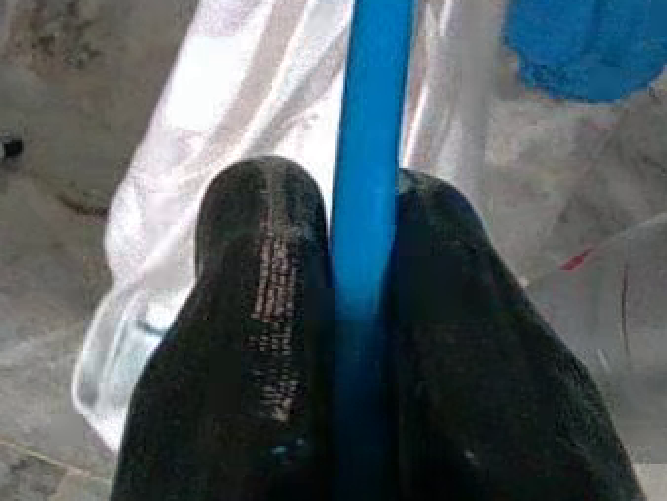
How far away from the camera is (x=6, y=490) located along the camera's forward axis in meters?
0.805

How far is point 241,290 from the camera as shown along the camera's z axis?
0.068 meters

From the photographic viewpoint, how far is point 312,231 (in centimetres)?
7.6

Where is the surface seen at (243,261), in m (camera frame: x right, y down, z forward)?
(-0.008, 0.001, 0.070)

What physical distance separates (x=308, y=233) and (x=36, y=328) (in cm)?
88.4

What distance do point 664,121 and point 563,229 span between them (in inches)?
10.62

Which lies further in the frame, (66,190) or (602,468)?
(66,190)

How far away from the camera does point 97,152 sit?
3.350 ft

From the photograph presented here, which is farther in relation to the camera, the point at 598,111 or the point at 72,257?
the point at 598,111

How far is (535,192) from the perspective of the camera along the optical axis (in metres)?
1.066

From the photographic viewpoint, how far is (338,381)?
0.073 m

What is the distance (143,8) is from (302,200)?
118.9cm

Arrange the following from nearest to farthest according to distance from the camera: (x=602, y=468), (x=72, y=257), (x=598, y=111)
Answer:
(x=602, y=468) → (x=72, y=257) → (x=598, y=111)

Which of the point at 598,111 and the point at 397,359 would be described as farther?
the point at 598,111

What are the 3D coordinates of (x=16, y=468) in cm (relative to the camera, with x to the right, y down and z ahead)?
(-32.0, 21.9, 81.6)

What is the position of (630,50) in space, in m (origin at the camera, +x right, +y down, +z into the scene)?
(0.366, -0.248, 0.991)

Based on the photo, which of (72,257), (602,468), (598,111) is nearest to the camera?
(602,468)

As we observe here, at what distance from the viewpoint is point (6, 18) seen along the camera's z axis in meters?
1.126

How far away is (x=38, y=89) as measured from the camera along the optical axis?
106.3 centimetres

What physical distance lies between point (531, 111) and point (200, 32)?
1.009 m

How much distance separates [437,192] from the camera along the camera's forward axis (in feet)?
0.267

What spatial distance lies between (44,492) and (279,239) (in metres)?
0.826
